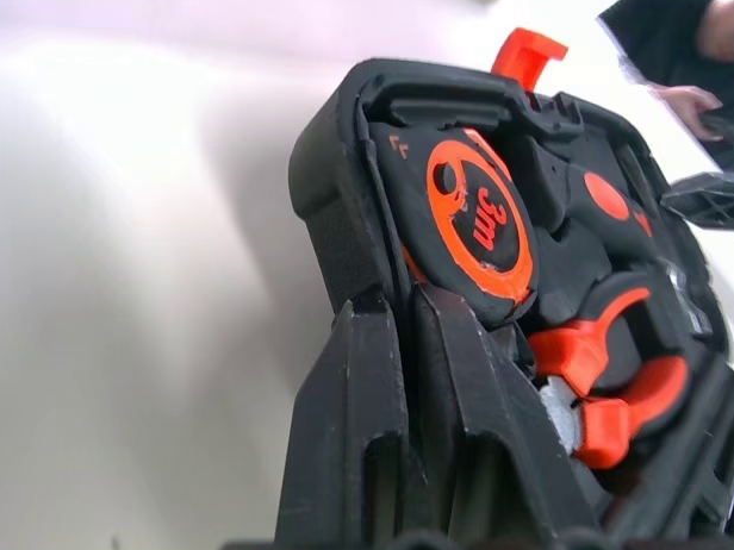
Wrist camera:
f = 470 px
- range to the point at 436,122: 13.3 centimetres
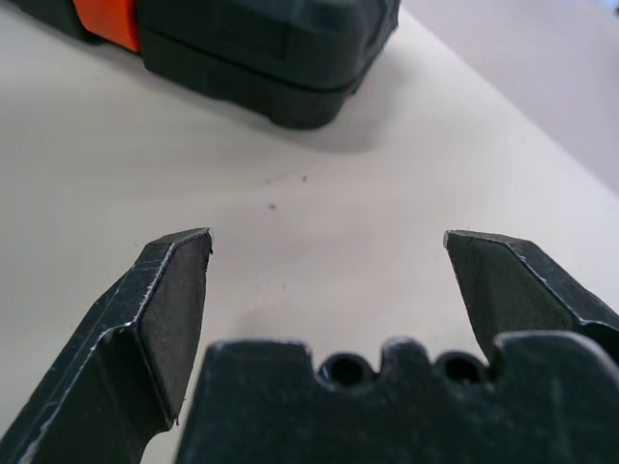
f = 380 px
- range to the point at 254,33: 16.3 centimetres
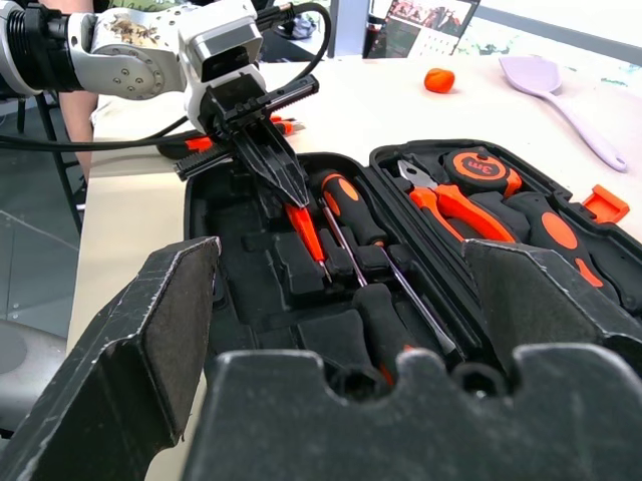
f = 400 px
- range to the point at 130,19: 28.3 centimetres
